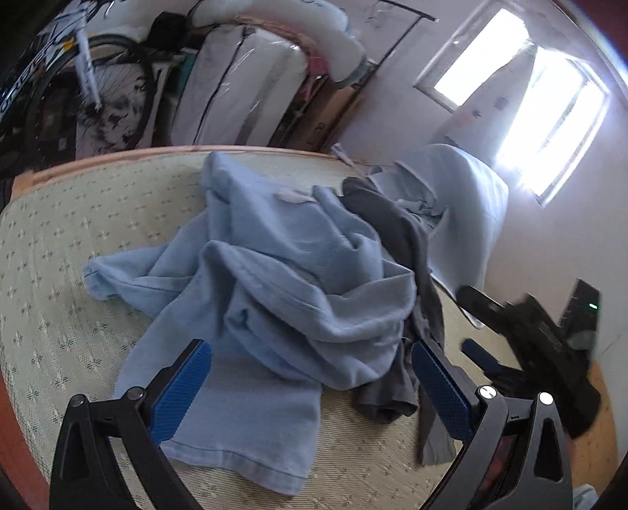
1. How far off is the surface at column 136, row 238 from the surface at column 331, row 368?
roughly 28.1 cm
2. Give me the range from the camera to the surface at column 136, row 238.
roughly 25.1 cm
3. hey which is further back, the surface at column 293, row 71 or the surface at column 331, row 368
the surface at column 293, row 71
4. i need the depth for the surface at column 486, row 202
roughly 70.4 cm
5. Give the depth of the surface at column 353, row 87 relative to the camera.
roughly 93.4 cm
6. How far is the surface at column 271, row 240 to the surface at column 293, row 71?
roughly 78.8 cm
7. Could you check which is nearer to the camera, the surface at column 192, row 168 or the surface at column 271, row 240?
the surface at column 271, row 240
